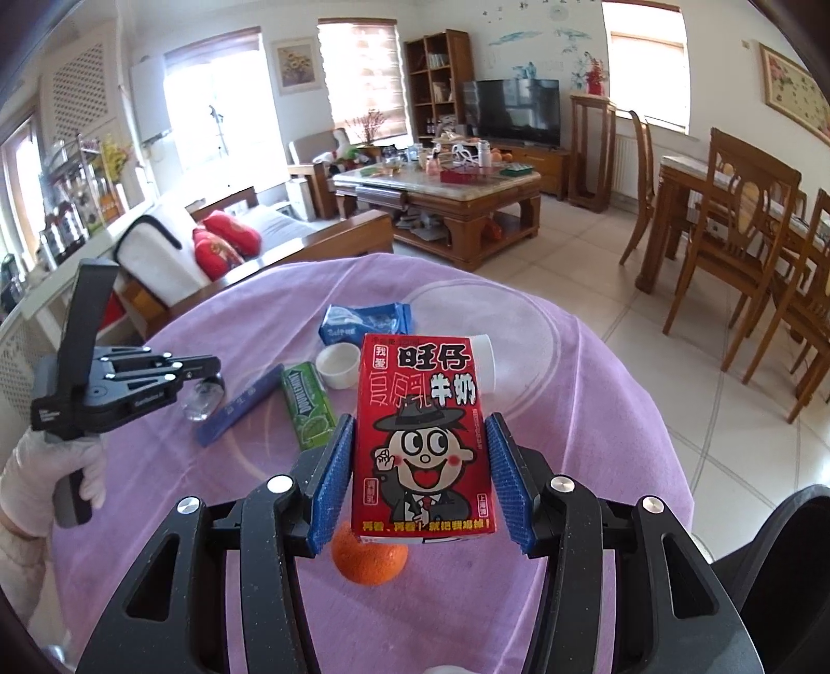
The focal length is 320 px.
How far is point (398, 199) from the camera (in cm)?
173.2
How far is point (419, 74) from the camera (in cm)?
285.9
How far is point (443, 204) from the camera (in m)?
1.518
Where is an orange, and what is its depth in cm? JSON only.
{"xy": [364, 562], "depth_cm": 11.8}
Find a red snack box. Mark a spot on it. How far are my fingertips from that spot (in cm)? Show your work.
Where the fingertips would meet: pixel (419, 436), depth ~ 12.9 cm
Red snack box: pixel (422, 485), depth ~ 10.2 cm
Forward = object depth - fingertip depth = 10.2 - 12.9 = -2.7 cm
Right of the fingertips ~ 0.1 cm
Down from the fingertips ~ 1.0 cm
Distance = sqrt(forward**2 + right**2 + down**2) = sqrt((-2.7)**2 + 0.1**2 + 1.0**2) = 2.9 cm
